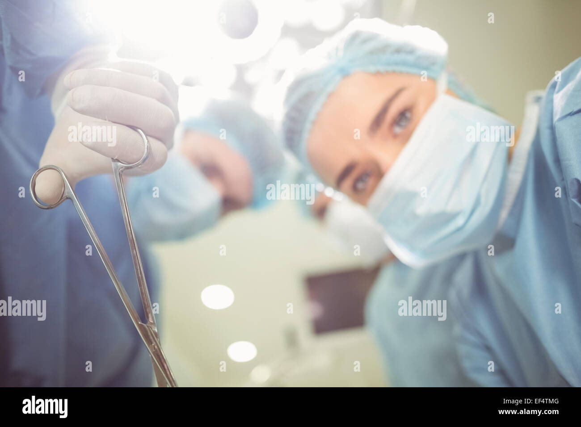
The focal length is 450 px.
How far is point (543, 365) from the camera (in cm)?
37.3
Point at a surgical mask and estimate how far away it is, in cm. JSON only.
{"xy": [445, 183], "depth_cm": 38.0}
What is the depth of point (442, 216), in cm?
37.9
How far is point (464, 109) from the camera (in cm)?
39.2
